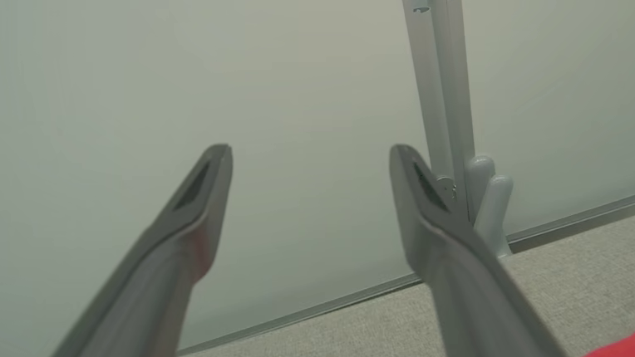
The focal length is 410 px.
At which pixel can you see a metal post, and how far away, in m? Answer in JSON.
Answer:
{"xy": [435, 16], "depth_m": 0.462}

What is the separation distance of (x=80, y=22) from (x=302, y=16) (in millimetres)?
238

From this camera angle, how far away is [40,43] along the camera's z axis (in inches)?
15.87

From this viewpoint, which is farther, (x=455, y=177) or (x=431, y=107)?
(x=455, y=177)

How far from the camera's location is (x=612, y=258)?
270 mm

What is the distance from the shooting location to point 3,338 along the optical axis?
0.59 meters

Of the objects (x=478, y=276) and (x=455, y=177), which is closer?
(x=478, y=276)

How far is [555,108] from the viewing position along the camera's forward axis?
0.55 metres

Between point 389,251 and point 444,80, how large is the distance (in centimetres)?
26.6

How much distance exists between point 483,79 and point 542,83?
8.2 cm

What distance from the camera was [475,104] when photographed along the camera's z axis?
1.742 feet

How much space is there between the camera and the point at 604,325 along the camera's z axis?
227mm

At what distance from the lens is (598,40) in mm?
503

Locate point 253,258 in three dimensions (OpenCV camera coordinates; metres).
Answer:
(-0.092, 0.113, 0.588)

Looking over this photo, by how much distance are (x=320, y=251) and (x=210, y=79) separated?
0.29 metres

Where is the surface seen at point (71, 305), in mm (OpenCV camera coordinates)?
(-352, 182, 579)

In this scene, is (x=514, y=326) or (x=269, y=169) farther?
(x=269, y=169)

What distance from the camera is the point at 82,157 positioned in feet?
1.55
